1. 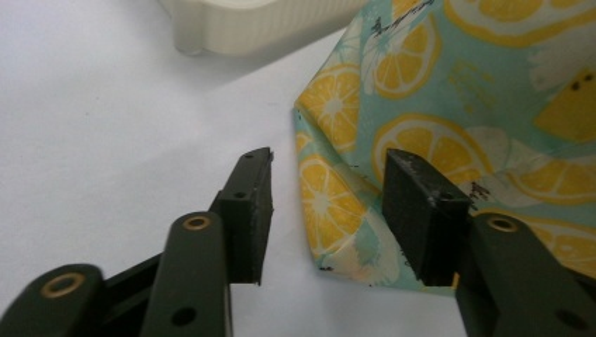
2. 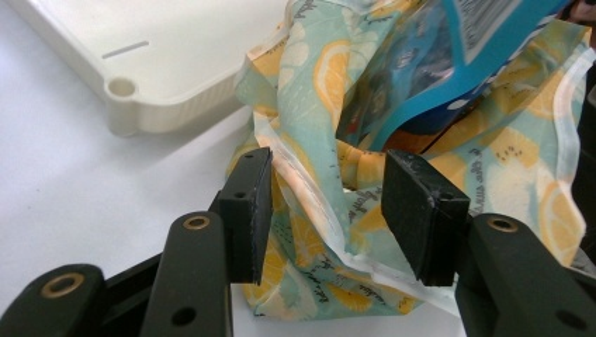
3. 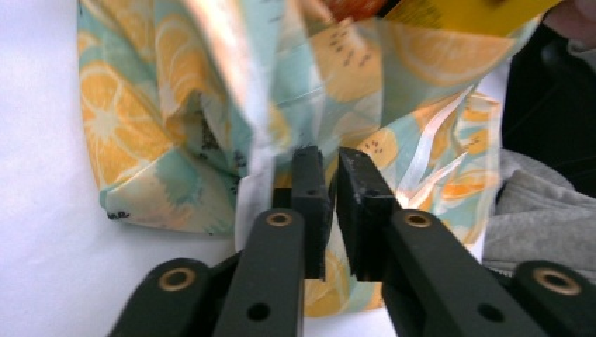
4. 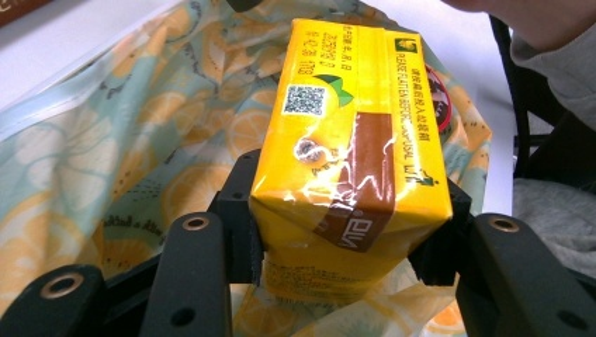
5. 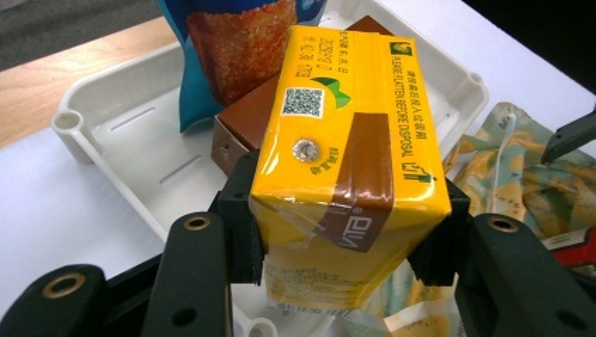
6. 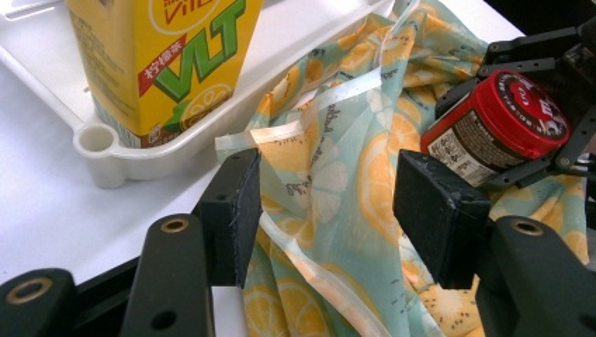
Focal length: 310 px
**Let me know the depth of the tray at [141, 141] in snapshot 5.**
Approximately 221mm.

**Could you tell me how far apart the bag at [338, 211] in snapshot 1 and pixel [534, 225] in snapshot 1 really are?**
70mm or so.

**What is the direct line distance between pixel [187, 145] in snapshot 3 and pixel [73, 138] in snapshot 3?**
Best guess: 39mm.

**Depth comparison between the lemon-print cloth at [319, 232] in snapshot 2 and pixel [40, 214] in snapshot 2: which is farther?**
The farther one is pixel [40, 214] in snapshot 2.

